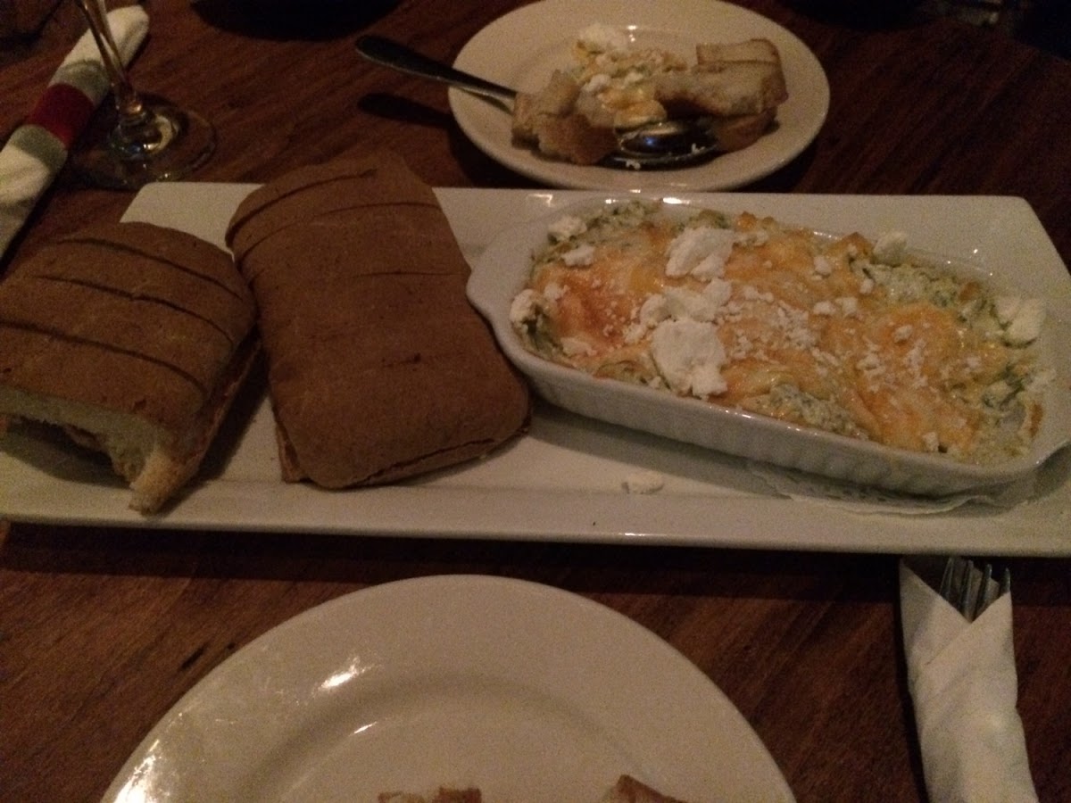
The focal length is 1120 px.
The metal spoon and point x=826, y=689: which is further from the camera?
metal spoon

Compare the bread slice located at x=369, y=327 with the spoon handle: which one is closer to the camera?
bread slice

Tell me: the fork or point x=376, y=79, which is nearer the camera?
fork

